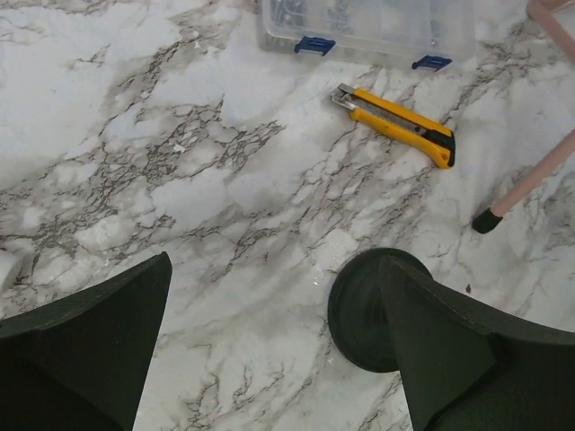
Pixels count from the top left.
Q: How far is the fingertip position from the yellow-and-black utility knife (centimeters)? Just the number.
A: 23.6
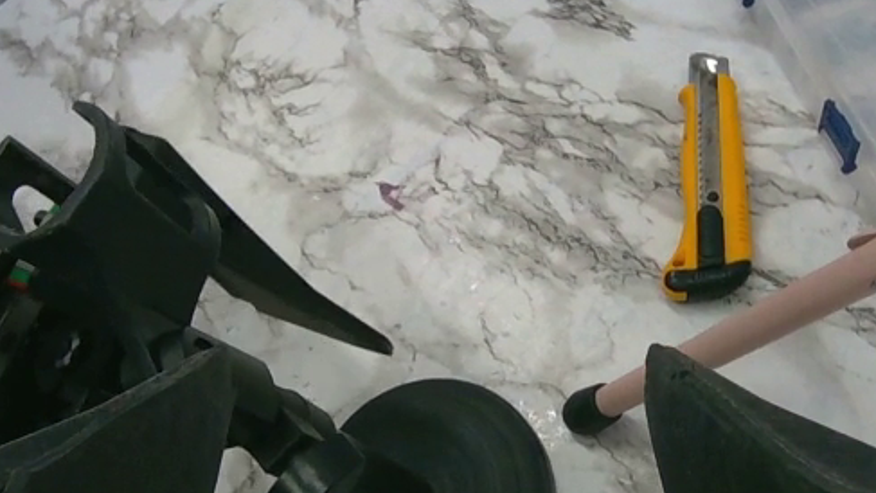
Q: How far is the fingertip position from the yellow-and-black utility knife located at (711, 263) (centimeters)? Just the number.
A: 20.5
